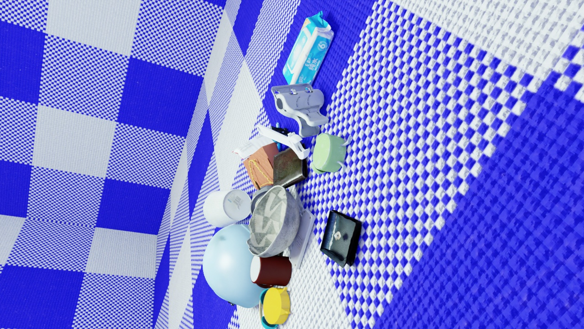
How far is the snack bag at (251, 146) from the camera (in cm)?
133.6
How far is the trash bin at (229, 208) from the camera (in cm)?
144.5
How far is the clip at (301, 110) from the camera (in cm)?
101.9
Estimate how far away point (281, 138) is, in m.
1.100
